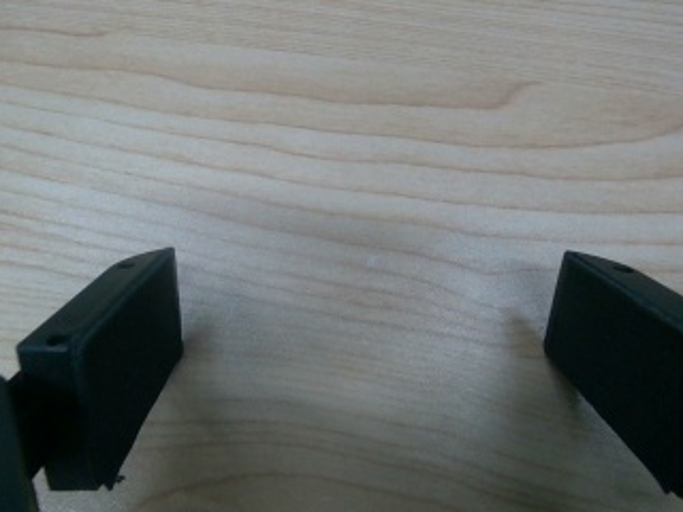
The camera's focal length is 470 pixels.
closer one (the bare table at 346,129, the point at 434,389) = the point at 434,389
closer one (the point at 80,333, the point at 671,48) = the point at 80,333
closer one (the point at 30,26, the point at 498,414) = the point at 498,414
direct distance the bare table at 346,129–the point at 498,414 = 9.3 centimetres
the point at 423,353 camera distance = 12.3 centimetres
